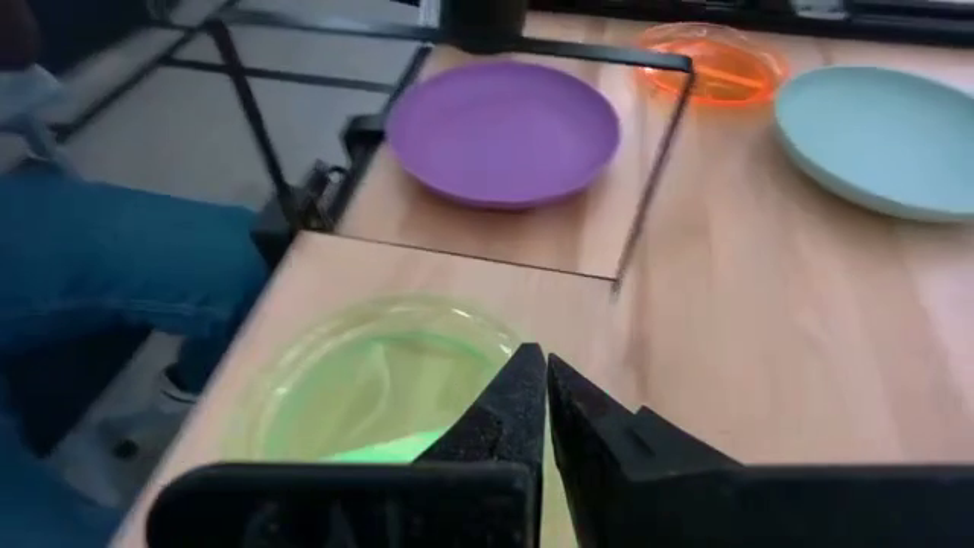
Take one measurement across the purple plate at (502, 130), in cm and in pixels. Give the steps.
Real size ≈ 19.3 cm
Edge pixels: (387, 134), (618, 134)
Size in pixels = 618 - 387 = 231 px
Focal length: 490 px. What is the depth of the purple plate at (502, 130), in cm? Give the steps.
Depth = focal length × real size / size in pixels = 490 × 19.3 / 231 = 40.9 cm
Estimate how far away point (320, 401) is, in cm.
24.5
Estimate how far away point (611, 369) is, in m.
0.30
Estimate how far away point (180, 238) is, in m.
0.60
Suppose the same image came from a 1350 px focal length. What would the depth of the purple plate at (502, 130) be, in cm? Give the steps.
Depth = focal length × real size / size in pixels = 1350 × 19.3 / 231 = 112.8 cm
